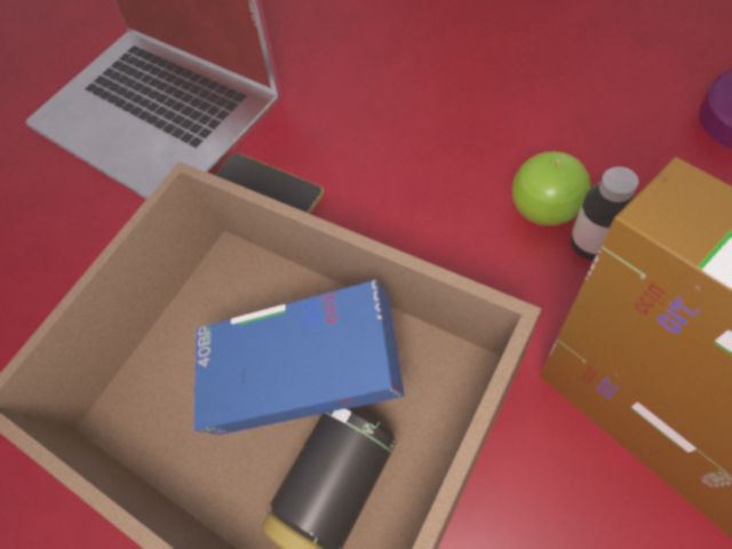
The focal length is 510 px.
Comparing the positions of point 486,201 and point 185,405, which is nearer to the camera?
point 185,405

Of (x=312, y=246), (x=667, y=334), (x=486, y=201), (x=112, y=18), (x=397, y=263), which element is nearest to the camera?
(x=667, y=334)

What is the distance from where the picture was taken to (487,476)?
468 millimetres

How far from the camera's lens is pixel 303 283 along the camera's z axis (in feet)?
1.94

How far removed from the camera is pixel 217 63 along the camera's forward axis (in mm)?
765

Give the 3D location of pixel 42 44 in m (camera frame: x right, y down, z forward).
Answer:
(-0.577, -0.412, 0.909)

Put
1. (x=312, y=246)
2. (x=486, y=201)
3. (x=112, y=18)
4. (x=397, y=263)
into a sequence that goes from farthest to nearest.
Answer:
(x=112, y=18) → (x=486, y=201) → (x=312, y=246) → (x=397, y=263)

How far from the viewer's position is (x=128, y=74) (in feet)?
2.65

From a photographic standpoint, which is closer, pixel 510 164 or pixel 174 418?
pixel 174 418

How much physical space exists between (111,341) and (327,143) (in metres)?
0.36

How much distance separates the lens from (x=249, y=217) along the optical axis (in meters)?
0.55

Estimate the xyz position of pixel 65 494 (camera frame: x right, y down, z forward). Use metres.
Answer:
(-0.309, 0.226, 0.523)

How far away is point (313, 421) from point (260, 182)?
32.0 cm

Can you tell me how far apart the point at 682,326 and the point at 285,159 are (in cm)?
53.1

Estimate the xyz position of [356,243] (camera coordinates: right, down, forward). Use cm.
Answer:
(-0.9, -2.9, 46.5)

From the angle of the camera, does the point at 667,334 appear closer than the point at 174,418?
Yes

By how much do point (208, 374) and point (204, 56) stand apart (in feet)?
1.76

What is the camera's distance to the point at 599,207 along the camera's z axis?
18.94 inches

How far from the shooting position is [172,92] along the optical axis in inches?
30.34

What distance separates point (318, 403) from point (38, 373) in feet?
0.93

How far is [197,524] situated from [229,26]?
0.61 metres

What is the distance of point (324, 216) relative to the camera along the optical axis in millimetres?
633

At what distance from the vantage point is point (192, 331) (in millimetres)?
585
